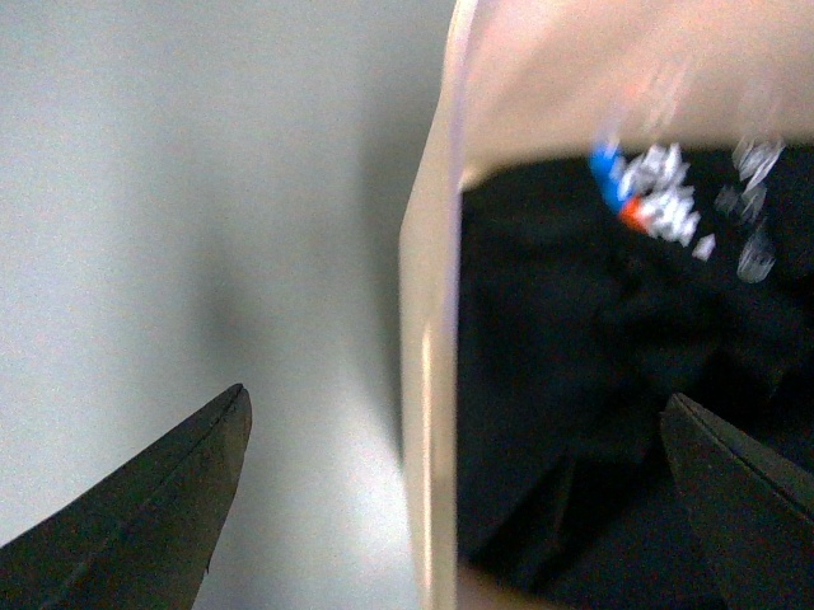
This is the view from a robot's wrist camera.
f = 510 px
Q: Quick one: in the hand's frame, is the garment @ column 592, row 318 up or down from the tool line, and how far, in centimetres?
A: Go 6.8 cm down.
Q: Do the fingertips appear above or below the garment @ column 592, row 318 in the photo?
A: The fingertips appear below the garment @ column 592, row 318 in the photo.
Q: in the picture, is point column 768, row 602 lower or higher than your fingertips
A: Point column 768, row 602 is lower in the picture.
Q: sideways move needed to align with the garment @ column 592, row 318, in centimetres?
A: 8.7 cm right, more or less.
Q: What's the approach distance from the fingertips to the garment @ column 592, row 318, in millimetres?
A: 148 mm forward.
